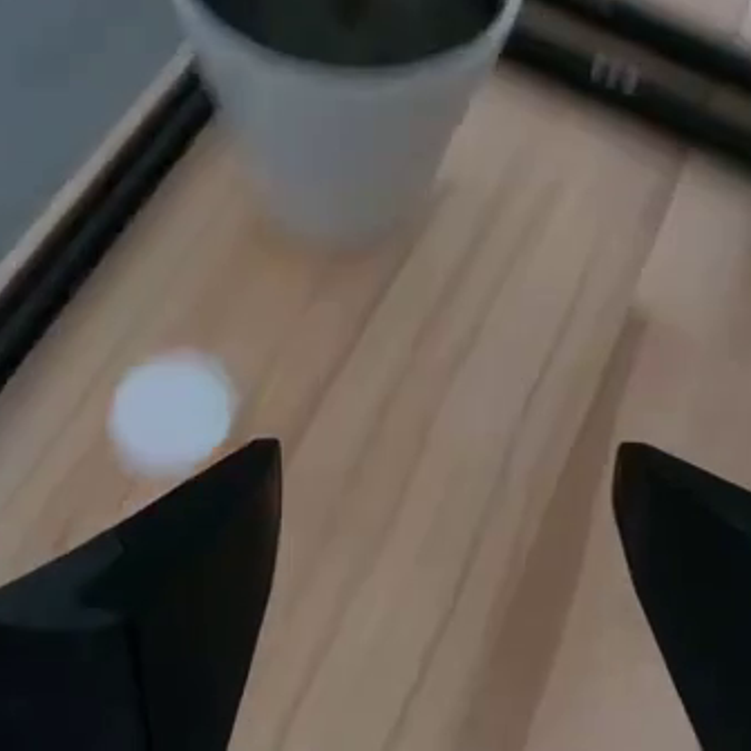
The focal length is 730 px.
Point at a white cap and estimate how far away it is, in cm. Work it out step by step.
Position in the image: (175, 401)
Opposite edges: (110, 413), (233, 413)
Apparent size = 233 - 110 = 123 px
Physical size ≈ 4.4 cm
Depth = focal length × physical size / apparent size = 730 × 4.4 / 123 = 26.1 cm
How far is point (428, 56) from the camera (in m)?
0.275
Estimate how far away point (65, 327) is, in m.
0.342
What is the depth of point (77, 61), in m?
1.442
